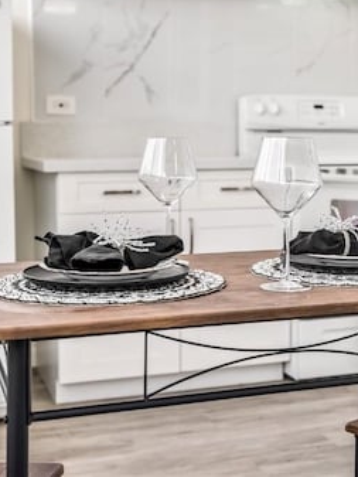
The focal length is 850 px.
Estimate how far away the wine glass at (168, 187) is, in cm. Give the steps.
Edges: (187, 142), (165, 233)
True span ≈ 16.1 cm
Apparent span = √((187 − 165)² + (233 − 142)²) = 94 px
Distance from the camera = focal length × true span / apparent span = 850 × 16.1 / 94 = 145.6 cm
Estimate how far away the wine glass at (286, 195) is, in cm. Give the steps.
Edges: (290, 136), (279, 292)
True span ≈ 24.9 cm
Apparent span = √((290 − 279)² + (292 − 136)²) = 156 px
Distance from the camera = focal length × true span / apparent span = 850 × 24.9 / 156 = 135.7 cm
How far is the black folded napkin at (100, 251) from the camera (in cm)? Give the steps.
Edges: (37, 240), (182, 240)
True span ≈ 22.5 cm
Apparent span = 182 − 37 = 145 px
Distance from the camera = focal length × true span / apparent span = 850 × 22.5 / 145 = 131.9 cm
